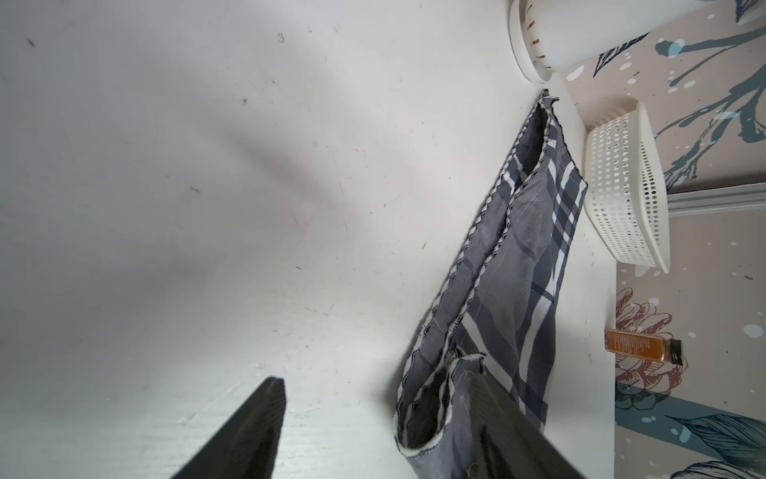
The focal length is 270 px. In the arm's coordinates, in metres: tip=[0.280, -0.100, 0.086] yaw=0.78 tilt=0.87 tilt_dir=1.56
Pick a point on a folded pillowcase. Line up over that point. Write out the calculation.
Folded pillowcase: pixel (517, 270)
Where the gripper would land: (292, 339)
Offset right in the picture ≈ 0.259 m
Offset up in the picture ≈ 0.033 m
Picture right, in the arm's axes = (cos(yaw), sin(yaw)) = (cos(0.78), sin(0.78)) = (0.711, 0.703)
Picture up, in the arm's axes = (-sin(yaw), cos(yaw)) = (-0.703, 0.711)
Move = offset right × picture right + offset up × picture up = 0.259 × (0.711, 0.703) + 0.033 × (-0.703, 0.711) = (0.161, 0.206) m
Target = tip + move = (0.280, -0.100) + (0.161, 0.206) = (0.441, 0.106) m
Distance to move = √(0.161² + 0.206²) = 0.261 m
Lined up to begin with (within 0.02 m)? 0.261 ≥ 0.02, so no
